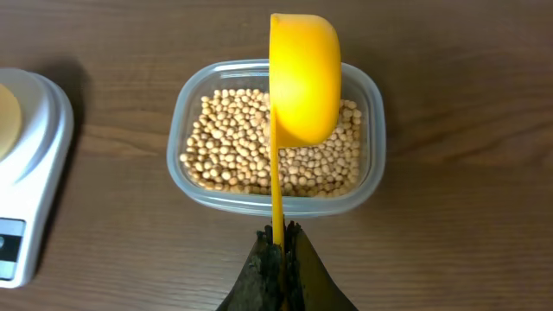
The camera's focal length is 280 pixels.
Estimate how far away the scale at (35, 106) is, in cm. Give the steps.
True size ≈ 19.6 cm
Edge pixels: (36, 74), (36, 263)
Size in pixels = 263 - 74 = 189 px
Depth = focal length · true size / size in pixels = 280 · 19.6 / 189 = 29.0 cm
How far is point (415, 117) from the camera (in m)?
0.272
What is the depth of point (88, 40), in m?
0.354
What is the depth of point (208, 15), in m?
0.343
